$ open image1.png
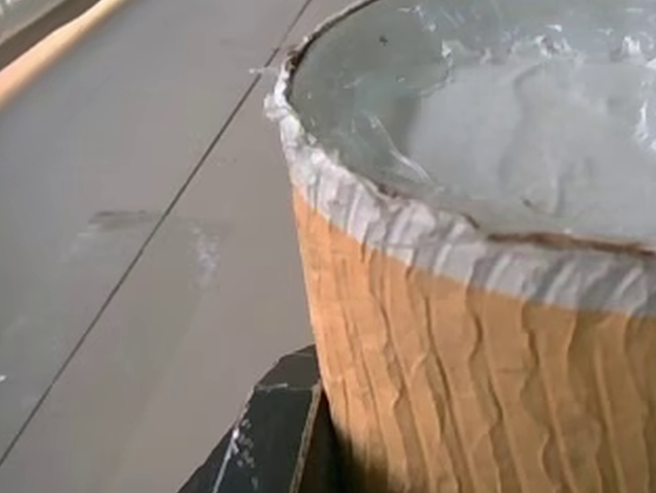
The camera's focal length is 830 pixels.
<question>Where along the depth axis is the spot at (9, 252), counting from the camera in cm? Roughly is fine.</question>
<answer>34</answer>
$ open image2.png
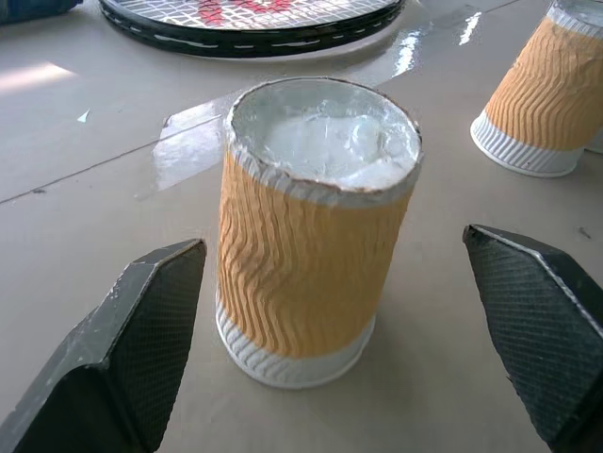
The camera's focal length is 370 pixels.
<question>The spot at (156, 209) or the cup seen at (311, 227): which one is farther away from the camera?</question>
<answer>spot at (156, 209)</answer>
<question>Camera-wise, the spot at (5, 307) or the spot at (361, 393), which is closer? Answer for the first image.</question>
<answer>spot at (361, 393)</answer>
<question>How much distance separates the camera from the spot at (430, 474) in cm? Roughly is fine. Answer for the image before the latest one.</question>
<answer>6</answer>
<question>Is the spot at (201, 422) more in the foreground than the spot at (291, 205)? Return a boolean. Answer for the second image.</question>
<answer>False</answer>
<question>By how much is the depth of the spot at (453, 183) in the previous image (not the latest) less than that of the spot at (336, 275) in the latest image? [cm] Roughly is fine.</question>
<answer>4</answer>
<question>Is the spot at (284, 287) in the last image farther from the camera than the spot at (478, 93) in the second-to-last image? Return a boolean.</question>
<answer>True</answer>
